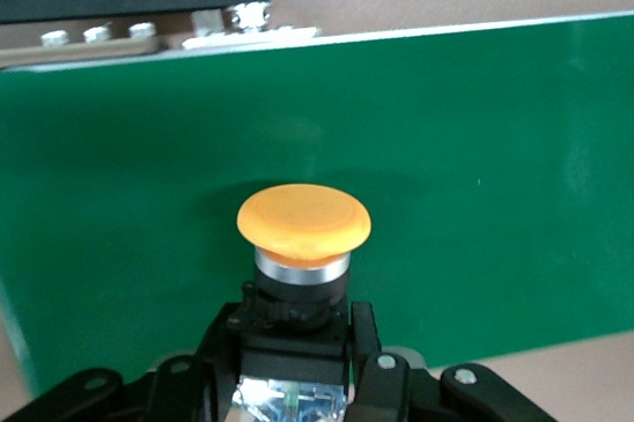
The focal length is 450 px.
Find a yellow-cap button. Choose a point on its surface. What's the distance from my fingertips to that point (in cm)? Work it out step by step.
Where the fingertips would meet: at (297, 328), depth ≈ 16.4 cm
Yellow-cap button: at (302, 223), depth ≈ 13.4 cm
Forward = object depth - fingertip depth = 13.4 - 16.4 = -3.0 cm
Right of the fingertips ≈ 0.4 cm
Down from the fingertips ≈ -4.3 cm
Total distance = √(forward² + right² + down²) = √((-3.0)² + 0.4² + (-4.3)²) = 5.3 cm
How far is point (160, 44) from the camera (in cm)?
15.4
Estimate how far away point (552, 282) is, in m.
0.196
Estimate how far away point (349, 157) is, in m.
0.167
